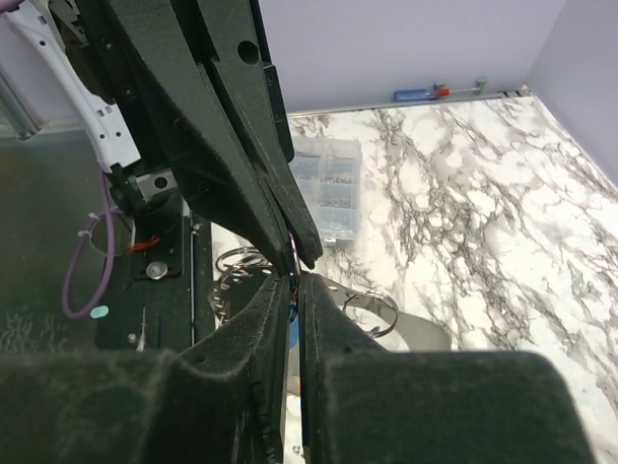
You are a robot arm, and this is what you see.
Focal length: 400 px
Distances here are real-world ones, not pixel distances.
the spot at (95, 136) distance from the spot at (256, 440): 49 centimetres
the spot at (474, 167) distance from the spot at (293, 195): 66 centimetres
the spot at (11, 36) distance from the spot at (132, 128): 66 centimetres
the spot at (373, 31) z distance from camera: 74 centimetres
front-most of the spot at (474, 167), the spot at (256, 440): the spot at (256, 440)
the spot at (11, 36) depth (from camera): 63 centimetres
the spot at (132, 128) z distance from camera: 18 centimetres
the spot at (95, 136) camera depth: 47 centimetres
